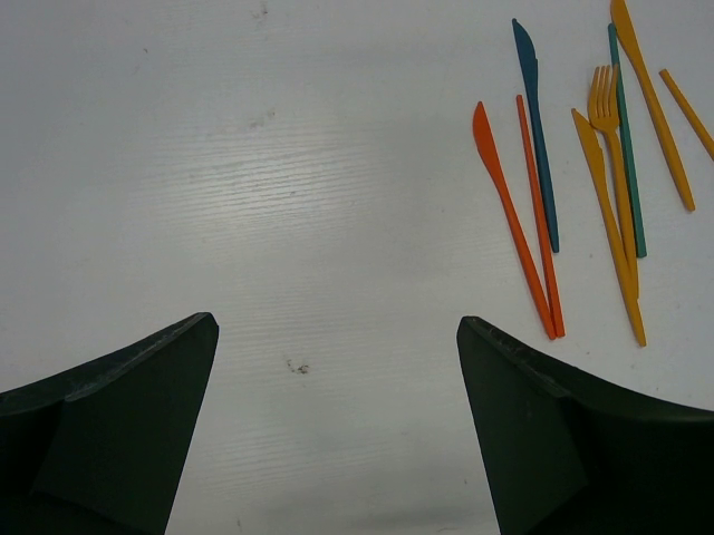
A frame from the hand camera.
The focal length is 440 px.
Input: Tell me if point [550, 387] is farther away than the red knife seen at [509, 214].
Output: no
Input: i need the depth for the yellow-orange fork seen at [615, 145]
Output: 33 centimeters or so.
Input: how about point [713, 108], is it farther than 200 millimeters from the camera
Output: yes
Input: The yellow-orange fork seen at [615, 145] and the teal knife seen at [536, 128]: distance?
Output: Approximately 6 centimeters.
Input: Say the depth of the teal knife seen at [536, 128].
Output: Approximately 33 centimeters.
